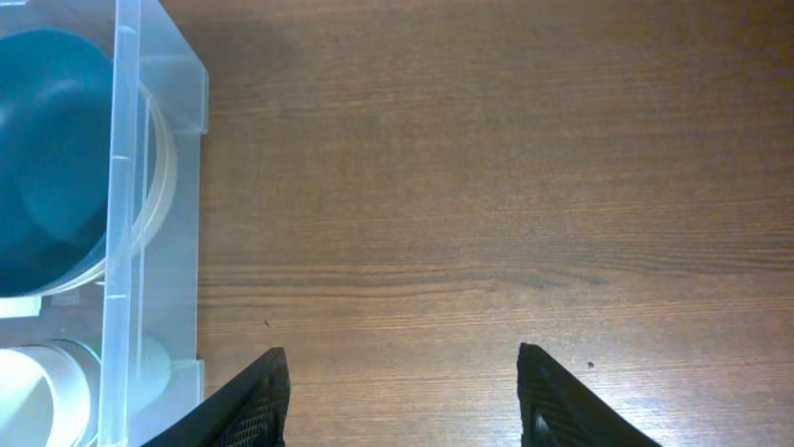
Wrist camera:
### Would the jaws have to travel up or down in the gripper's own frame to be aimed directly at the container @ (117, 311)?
down

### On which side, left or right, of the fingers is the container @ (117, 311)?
left

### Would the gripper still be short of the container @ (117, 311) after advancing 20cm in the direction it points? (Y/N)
N

